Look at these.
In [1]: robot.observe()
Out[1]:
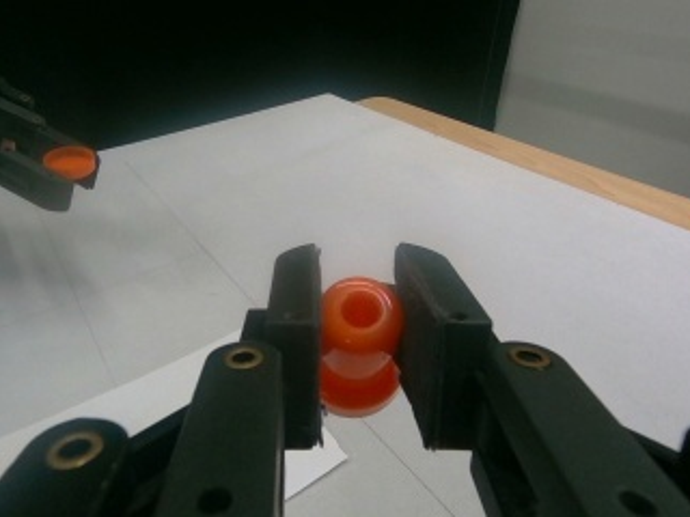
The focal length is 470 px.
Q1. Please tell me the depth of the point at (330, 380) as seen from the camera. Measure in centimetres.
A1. 9.3

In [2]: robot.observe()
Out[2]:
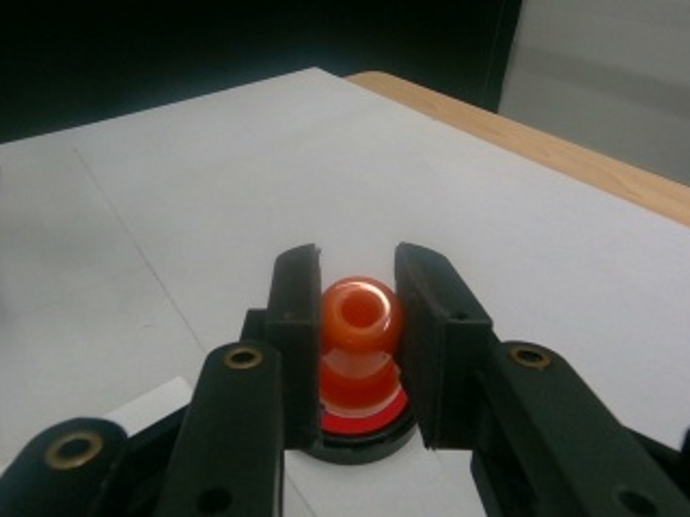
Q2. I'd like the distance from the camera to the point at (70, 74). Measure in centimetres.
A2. 50.6

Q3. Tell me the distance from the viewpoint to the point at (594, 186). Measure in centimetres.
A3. 39.3

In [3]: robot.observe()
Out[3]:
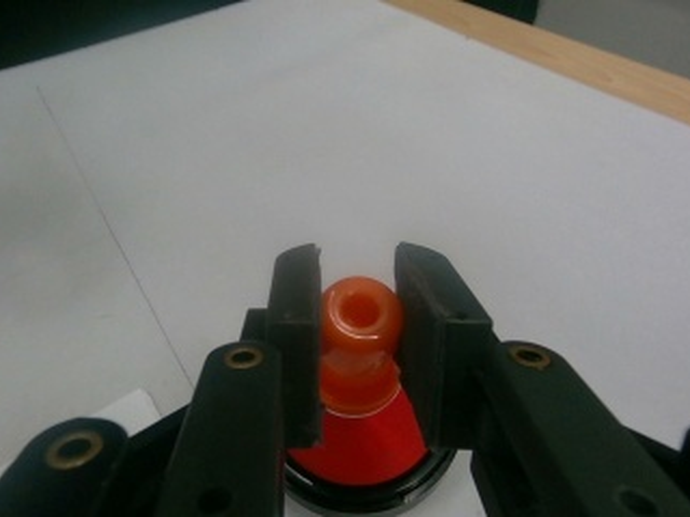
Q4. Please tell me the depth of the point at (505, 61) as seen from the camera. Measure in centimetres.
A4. 33.9

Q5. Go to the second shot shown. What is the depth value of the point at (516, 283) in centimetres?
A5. 27.3

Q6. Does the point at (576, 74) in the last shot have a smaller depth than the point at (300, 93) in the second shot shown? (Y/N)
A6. Y

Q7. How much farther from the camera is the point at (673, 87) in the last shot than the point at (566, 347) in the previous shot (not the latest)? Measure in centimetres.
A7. 11.0

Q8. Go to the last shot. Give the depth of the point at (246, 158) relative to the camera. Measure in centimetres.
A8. 26.7

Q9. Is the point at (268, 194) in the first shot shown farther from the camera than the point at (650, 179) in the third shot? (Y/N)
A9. Y

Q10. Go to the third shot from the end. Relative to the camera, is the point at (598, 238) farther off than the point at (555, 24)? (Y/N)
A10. N

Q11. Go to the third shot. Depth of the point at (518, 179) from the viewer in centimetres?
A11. 24.7

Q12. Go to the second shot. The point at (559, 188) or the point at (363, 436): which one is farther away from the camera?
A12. point at (559, 188)

